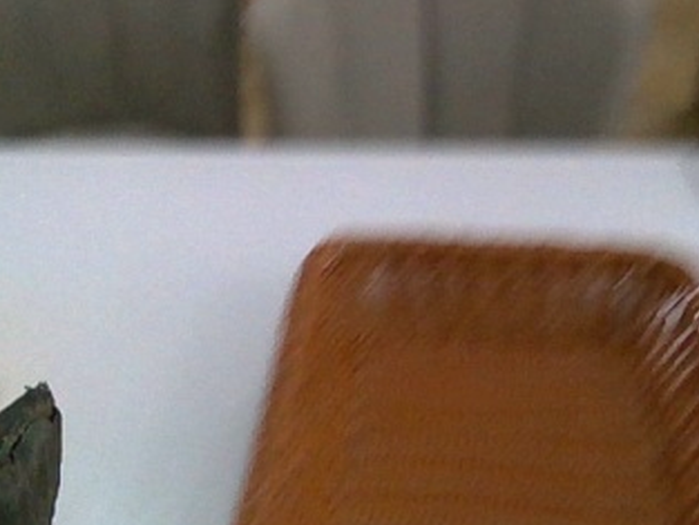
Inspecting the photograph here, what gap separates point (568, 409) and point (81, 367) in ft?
0.931

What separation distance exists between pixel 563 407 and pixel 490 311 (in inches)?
2.90

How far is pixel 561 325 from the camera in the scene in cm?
52.9

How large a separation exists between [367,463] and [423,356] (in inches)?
3.08

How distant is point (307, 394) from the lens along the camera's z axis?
0.458 meters

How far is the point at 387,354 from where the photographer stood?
52.1cm

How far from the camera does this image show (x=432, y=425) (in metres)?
0.486

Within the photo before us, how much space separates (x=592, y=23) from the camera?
99.0 cm

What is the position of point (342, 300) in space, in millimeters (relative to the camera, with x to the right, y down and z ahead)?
(-4, 22, 534)

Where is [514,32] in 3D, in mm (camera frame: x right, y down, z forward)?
(187, -261, 995)

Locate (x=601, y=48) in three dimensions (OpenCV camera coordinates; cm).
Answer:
(28.5, -24.3, 99.3)

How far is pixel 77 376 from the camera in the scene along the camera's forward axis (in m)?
0.528

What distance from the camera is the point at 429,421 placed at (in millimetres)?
489

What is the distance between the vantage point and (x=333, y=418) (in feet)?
1.588

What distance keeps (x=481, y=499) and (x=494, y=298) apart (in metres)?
0.130

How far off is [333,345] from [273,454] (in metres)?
0.116

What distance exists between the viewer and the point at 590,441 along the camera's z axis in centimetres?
47.6
